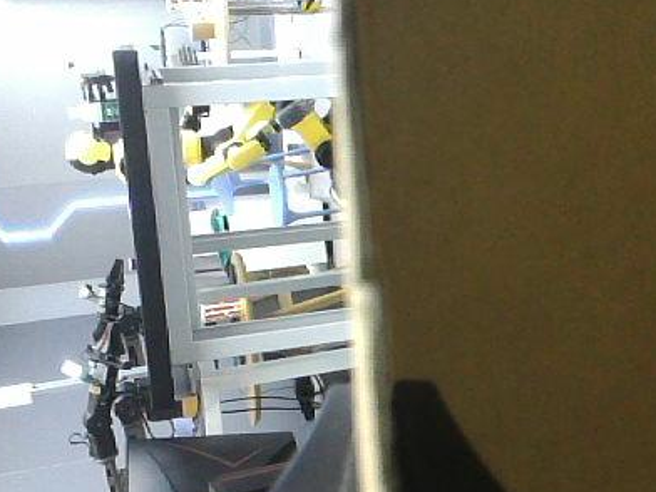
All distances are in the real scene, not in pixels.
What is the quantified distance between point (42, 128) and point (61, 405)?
177.1cm

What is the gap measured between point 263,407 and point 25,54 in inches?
117.47

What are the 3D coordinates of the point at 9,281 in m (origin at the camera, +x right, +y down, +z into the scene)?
(-1.822, 0.204, 4.906)

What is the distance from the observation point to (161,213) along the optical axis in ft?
4.728

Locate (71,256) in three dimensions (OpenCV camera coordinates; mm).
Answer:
(-1496, 62, 4961)

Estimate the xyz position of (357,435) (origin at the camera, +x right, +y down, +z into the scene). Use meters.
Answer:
(0.004, 0.023, 0.099)

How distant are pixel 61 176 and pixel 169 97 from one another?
3668 mm

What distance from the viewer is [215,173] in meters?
3.799

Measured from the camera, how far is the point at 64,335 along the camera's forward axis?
4708 mm

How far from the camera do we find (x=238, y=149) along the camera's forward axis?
12.348 ft

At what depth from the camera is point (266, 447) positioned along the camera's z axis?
1789 mm

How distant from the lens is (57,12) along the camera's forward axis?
466.9 cm

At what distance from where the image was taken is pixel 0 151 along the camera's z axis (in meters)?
4.746

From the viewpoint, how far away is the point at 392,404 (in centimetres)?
10.7

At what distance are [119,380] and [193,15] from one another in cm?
280.0

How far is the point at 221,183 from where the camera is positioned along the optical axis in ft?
12.837
